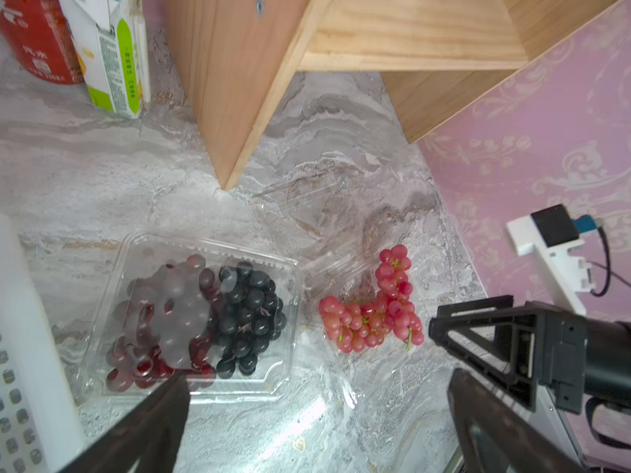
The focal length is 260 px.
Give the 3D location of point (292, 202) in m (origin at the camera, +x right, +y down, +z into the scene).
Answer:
(-0.033, -0.046, 0.381)

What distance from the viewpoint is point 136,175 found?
0.971 feet

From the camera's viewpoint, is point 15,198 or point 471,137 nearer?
point 15,198

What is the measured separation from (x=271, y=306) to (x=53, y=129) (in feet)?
0.906

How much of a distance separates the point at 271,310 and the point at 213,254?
0.321 ft

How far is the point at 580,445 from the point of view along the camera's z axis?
1.928 ft

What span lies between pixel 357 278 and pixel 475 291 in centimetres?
29.6

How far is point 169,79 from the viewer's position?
1.100 feet

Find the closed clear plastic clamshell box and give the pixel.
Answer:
(280, 380)

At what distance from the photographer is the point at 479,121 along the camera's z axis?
51.4 centimetres

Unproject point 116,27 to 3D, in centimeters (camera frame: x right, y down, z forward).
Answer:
(-15.2, -15.0, 20.3)

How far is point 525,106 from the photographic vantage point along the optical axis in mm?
452

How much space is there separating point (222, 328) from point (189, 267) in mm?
63

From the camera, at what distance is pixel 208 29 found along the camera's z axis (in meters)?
0.230

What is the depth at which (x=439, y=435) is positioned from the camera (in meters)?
0.416

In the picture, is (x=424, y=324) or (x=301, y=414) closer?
(x=301, y=414)

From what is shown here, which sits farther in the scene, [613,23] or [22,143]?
[613,23]

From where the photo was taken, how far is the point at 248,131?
22.5cm
